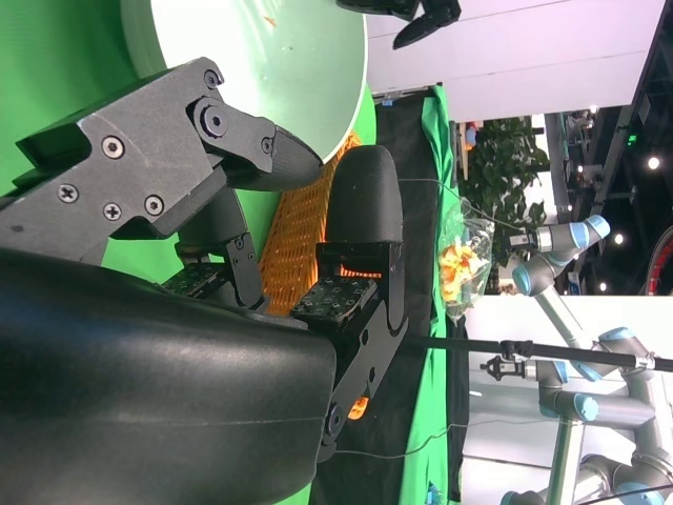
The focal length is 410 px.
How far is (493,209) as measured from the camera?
423.2 centimetres

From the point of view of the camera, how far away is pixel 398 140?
1191mm

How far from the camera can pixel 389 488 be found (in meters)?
0.792

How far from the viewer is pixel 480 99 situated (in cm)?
269.5

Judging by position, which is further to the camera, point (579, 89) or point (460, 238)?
point (579, 89)

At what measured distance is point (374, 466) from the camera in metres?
0.816

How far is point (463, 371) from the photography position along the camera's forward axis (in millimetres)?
1296

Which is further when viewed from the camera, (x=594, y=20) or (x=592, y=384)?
(x=594, y=20)

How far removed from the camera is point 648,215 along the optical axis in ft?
16.082

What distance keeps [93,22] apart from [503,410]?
1.686m

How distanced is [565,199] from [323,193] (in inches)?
218.15

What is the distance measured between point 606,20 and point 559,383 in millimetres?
1911

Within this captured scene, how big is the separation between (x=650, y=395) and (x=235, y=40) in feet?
5.629

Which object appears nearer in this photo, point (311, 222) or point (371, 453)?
point (311, 222)

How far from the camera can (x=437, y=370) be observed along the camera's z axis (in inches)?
38.27

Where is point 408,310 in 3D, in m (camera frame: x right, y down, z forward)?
(0.156, 0.138, 0.950)

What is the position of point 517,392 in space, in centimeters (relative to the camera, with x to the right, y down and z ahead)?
(65.7, 52.6, 151.0)

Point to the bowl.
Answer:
[264, 63]
